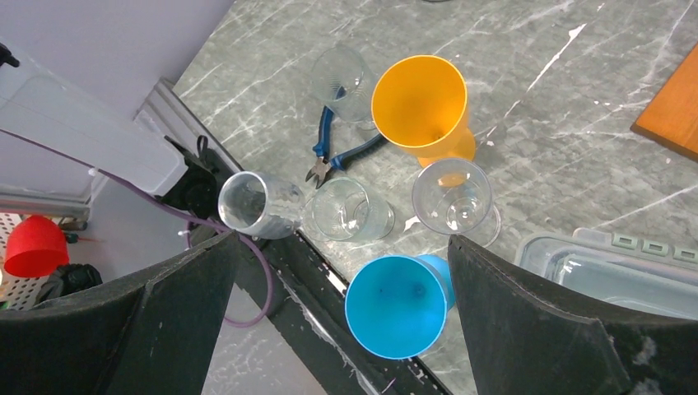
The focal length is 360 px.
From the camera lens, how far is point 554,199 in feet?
1.331

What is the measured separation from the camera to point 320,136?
51.3 cm

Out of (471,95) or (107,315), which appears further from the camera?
(471,95)

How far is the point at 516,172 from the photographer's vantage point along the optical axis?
0.425 meters

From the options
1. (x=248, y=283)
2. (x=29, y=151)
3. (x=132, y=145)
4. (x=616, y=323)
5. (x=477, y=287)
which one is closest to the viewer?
(x=616, y=323)

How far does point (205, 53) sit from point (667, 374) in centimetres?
73.2

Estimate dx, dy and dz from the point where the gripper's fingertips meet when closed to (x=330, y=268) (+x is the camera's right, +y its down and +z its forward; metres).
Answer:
(-0.029, 0.083, 0.348)

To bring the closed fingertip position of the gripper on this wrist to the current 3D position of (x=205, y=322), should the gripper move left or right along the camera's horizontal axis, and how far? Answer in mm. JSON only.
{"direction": "left", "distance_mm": 44}

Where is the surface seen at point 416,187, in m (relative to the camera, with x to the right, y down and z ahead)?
(0.043, -0.006, 0.252)

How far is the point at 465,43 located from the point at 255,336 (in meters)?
0.503

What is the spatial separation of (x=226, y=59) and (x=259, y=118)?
0.142 meters

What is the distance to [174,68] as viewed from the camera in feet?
2.217

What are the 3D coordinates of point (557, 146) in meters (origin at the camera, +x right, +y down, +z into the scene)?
(0.235, -0.058, 0.413)

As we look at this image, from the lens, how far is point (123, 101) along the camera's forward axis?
2.130ft

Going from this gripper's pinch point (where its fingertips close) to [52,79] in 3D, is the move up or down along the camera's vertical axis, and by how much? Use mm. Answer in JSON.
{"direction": "up", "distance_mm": 113}

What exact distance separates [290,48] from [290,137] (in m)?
0.151

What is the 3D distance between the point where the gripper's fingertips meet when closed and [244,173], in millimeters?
229

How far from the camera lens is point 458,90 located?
31.8 cm

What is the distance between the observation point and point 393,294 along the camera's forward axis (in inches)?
14.59

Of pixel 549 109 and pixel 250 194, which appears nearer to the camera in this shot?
pixel 250 194

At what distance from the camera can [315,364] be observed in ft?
1.564

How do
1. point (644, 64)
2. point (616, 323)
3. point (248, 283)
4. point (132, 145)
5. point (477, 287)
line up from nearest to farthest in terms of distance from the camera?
point (616, 323) → point (477, 287) → point (132, 145) → point (644, 64) → point (248, 283)

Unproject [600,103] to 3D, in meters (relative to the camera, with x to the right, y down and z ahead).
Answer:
(0.279, -0.105, 0.403)

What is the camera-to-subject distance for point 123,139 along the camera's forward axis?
35.8cm

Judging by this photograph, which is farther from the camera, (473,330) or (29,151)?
(29,151)

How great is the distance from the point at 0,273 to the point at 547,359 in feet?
2.876

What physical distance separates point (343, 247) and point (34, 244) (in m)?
0.548
